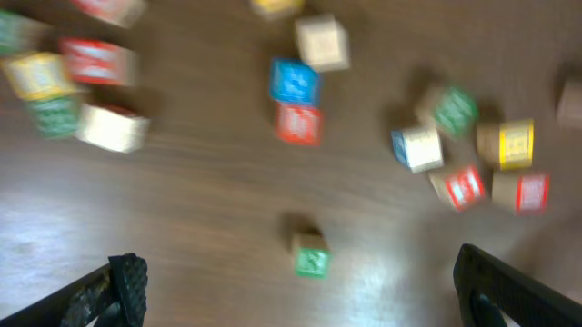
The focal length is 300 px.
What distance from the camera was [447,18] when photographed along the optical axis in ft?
0.852

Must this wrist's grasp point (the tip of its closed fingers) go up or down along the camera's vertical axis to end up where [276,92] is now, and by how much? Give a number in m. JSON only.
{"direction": "up", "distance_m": 0.092}

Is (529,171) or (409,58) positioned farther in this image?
(529,171)

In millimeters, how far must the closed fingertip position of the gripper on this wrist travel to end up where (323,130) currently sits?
196

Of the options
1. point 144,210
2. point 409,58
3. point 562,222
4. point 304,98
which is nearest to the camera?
point 304,98

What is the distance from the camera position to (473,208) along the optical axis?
12.08 inches

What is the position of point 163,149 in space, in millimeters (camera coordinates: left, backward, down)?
(119, -274, -14)

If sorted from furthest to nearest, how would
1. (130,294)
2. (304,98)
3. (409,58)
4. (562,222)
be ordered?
(562,222), (409,58), (304,98), (130,294)

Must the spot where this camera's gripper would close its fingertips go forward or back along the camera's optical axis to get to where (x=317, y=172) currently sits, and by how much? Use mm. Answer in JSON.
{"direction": "forward", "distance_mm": 192}

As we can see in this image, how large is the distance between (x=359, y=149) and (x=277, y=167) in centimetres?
8.1

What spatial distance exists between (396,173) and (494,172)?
103mm

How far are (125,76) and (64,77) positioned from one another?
0.043m

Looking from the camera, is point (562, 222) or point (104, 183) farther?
point (562, 222)

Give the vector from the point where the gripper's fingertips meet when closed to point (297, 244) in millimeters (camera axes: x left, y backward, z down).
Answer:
(-7, -194, 45)

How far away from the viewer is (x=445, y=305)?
1.100 feet

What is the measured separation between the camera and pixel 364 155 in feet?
0.939

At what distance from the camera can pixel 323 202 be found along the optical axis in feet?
0.970

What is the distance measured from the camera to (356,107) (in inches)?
10.81

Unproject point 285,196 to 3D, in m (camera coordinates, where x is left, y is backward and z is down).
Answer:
(0.007, -0.292, 0.032)

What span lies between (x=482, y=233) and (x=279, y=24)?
0.976 ft

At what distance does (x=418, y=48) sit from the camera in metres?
0.265

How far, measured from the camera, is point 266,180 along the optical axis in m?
0.287

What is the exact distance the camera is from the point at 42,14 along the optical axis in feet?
0.790

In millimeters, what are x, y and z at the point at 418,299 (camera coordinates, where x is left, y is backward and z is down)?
(-144, -331, 153)

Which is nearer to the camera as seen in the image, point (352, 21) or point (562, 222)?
point (352, 21)

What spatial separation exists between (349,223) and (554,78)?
24.0 centimetres

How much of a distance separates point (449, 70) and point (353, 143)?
111 millimetres
